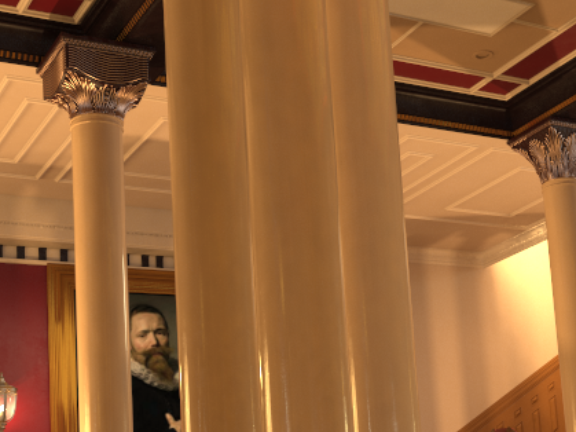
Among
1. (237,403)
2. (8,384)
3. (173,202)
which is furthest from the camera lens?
(8,384)

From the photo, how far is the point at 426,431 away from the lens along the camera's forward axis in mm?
15344

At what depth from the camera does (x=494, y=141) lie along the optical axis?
40.6ft

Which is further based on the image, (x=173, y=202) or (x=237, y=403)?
(x=173, y=202)

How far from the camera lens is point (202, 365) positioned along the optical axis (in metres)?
5.25

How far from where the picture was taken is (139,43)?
9033mm

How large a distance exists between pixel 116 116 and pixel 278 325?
4.72 meters

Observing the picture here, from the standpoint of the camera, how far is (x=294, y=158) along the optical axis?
473 cm

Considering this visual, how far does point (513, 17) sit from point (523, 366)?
7898 mm

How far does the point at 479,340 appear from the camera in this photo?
16.1m

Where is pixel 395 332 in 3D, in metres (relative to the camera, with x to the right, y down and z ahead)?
(0.51, 0.55, 5.66)

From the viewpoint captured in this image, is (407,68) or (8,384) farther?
(8,384)

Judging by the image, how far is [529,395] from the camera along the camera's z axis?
53.2ft

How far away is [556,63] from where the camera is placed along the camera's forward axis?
407 inches

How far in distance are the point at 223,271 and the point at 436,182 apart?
8372 mm

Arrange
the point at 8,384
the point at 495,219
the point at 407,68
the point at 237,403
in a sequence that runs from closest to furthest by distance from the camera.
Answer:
the point at 237,403 → the point at 407,68 → the point at 8,384 → the point at 495,219

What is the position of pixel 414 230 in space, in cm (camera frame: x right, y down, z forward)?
(162, 18, 1530)

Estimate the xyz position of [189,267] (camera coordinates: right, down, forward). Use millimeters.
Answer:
(-423, 234, 5412)

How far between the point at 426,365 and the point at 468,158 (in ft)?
12.4

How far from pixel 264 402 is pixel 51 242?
9311 mm

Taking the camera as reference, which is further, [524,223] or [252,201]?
[524,223]

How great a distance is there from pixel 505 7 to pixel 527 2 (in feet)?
0.58

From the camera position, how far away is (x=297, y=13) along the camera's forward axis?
194 inches
